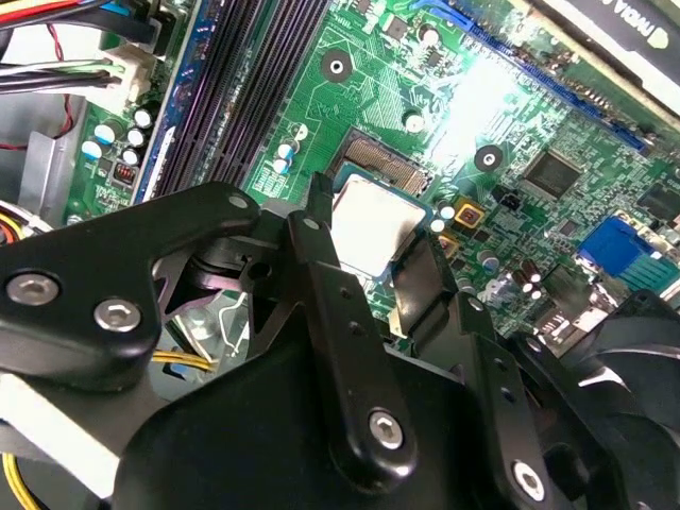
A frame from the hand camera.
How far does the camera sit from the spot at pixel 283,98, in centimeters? 16.7 cm
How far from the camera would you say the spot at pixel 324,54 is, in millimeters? 159 mm
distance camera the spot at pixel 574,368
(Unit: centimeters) 17.0 cm
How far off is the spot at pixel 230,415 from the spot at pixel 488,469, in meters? 0.043 m
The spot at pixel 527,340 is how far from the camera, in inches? 4.7 in
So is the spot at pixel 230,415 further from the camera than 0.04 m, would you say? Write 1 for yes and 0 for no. 1
